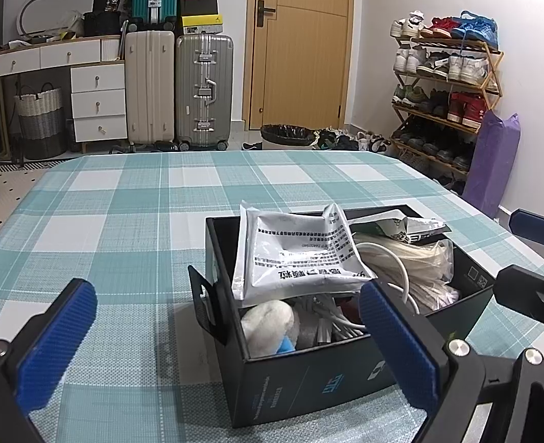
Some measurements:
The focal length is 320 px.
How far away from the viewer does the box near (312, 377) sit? ~0.135 m
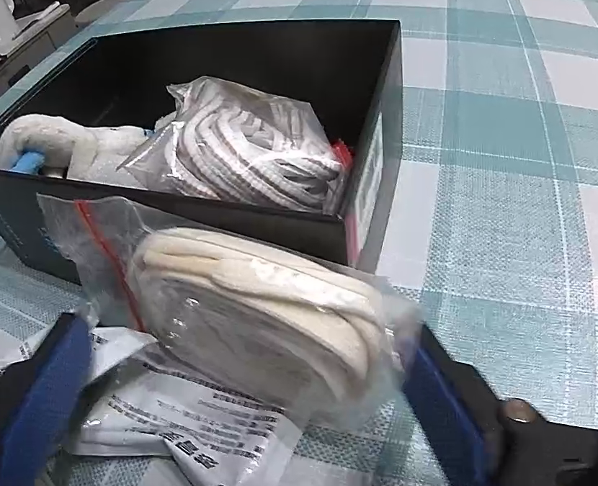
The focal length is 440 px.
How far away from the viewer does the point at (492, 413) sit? ~0.077 m
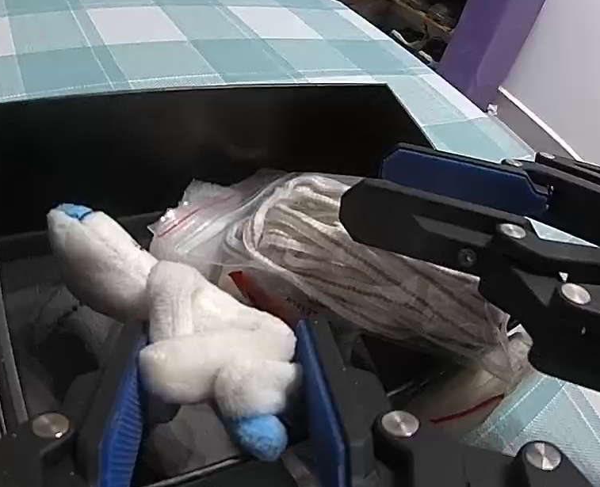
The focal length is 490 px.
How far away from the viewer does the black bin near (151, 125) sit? ~0.177 m
